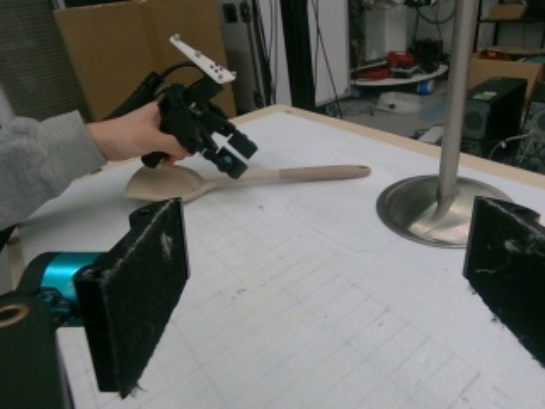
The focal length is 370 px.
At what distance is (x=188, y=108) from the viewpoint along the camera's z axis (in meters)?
0.449

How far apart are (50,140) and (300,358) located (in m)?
0.353

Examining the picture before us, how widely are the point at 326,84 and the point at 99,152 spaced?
228.4 centimetres

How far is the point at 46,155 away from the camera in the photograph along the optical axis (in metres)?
0.412

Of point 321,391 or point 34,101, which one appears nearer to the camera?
point 321,391

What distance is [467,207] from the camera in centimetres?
39.2

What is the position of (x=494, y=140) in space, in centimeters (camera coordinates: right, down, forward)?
(100.7, -28.9, 162.7)

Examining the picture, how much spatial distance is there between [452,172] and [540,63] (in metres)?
2.294

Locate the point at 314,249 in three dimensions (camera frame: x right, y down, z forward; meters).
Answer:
(0.043, 0.046, 0.380)

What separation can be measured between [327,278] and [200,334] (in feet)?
0.401

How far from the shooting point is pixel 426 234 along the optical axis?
0.369 metres

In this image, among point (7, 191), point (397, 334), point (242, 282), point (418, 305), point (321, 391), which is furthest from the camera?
point (7, 191)

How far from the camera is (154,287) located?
0.081 m

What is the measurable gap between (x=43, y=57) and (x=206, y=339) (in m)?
2.586

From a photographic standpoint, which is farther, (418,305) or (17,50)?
(17,50)

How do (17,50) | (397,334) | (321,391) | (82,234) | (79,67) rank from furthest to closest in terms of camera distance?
(17,50) → (79,67) → (82,234) → (397,334) → (321,391)

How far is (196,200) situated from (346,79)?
8.164 feet

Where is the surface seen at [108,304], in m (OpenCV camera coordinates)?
(-0.028, 0.017, 0.065)

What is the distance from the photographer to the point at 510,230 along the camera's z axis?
7.9cm

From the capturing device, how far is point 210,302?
1.106 ft

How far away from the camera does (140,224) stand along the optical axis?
0.082 metres

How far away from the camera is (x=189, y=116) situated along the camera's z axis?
0.445m

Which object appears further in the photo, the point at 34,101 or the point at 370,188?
the point at 34,101
